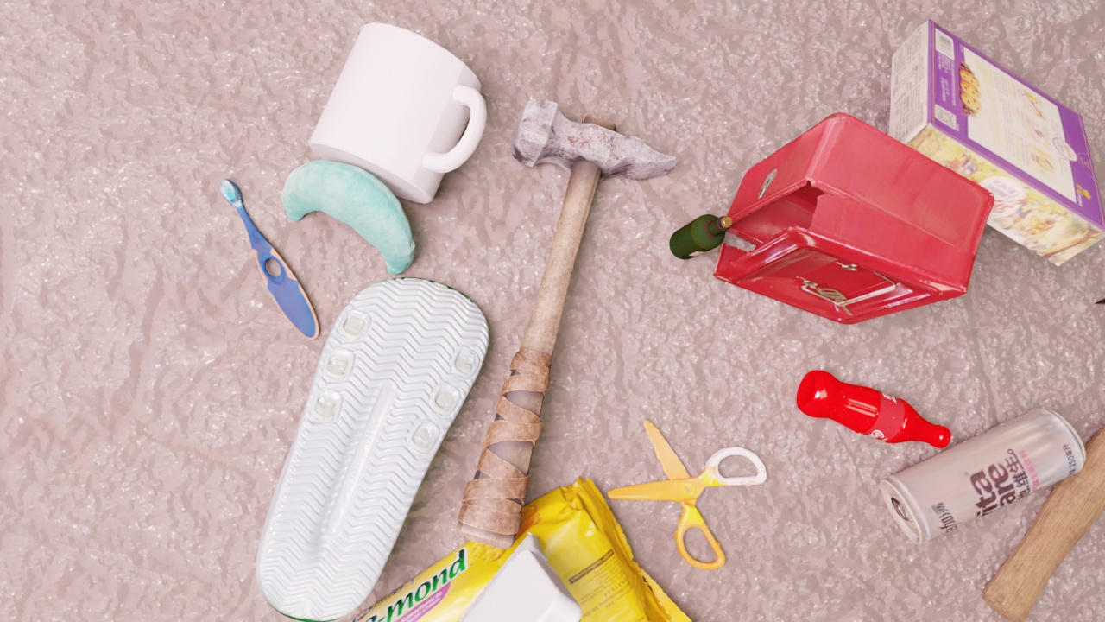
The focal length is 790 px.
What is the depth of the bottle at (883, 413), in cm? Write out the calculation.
Edge pixels: (797, 388), (951, 440)
Real span ≈ 12.5 cm
Apparent span = sqrt((951 - 797)^2 + (440 - 388)^2) = 163 px
Depth = focal length * real span / apparent span = 790 * 12.5 / 163 = 60.6 cm
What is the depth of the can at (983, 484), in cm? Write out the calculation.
Edge pixels: (891, 515), (1076, 431)
Real span ≈ 15.4 cm
Apparent span = sqrt((1076 - 891)^2 + (515 - 431)^2) = 203 px
Depth = focal length * real span / apparent span = 790 * 15.4 / 203 = 59.9 cm
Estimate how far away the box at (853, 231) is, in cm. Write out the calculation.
Edge pixels: (740, 183), (972, 266)
Real span ≈ 17.3 cm
Apparent span = sqrt((972 - 740)^2 + (266 - 183)^2) = 246 px
Depth = focal length * real span / apparent span = 790 * 17.3 / 246 = 55.6 cm
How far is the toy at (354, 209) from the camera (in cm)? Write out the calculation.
Edge pixels: (287, 177), (415, 246)
Real span ≈ 10.3 cm
Apparent span = sqrt((415 - 287)^2 + (246 - 177)^2) = 145 px
Depth = focal length * real span / apparent span = 790 * 10.3 / 145 = 56.1 cm
